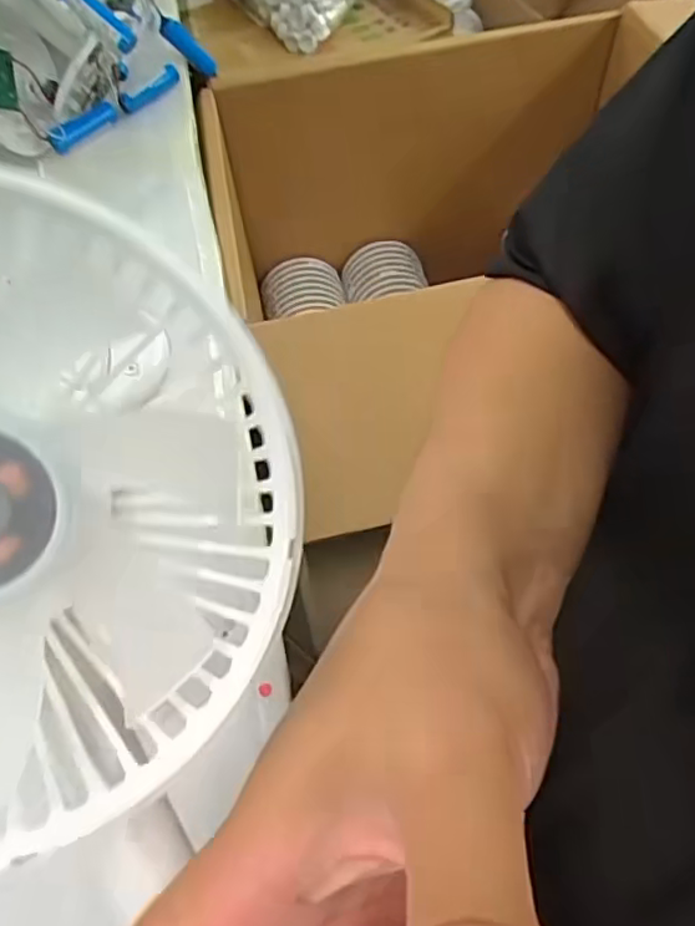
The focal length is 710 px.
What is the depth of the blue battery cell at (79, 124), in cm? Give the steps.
Endpoints: (51, 146), (116, 105)
Actual span: about 7.2 cm
Apparent span = sqrt((116 - 51)^2 + (146 - 105)^2) = 77 px
Distance from the camera = focal length * actual span / apparent span = 710 * 7.2 / 77 = 66.4 cm
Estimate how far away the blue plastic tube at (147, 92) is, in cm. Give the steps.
Endpoints: (121, 107), (178, 72)
Actual span: about 6.5 cm
Apparent span = sqrt((178 - 121)^2 + (107 - 72)^2) = 67 px
Distance from the camera = focal length * actual span / apparent span = 710 * 6.5 / 67 = 68.9 cm
